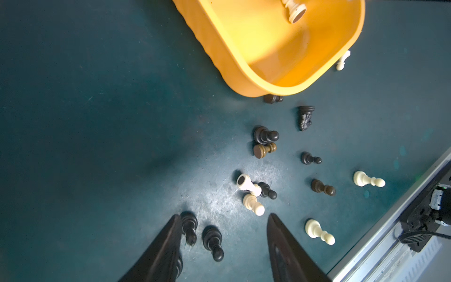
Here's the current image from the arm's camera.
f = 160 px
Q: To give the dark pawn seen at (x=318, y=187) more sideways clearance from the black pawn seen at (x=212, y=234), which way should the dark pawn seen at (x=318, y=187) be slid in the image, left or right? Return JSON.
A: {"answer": "right"}
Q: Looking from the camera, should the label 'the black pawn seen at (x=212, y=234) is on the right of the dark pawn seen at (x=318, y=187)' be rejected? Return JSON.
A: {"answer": "yes"}
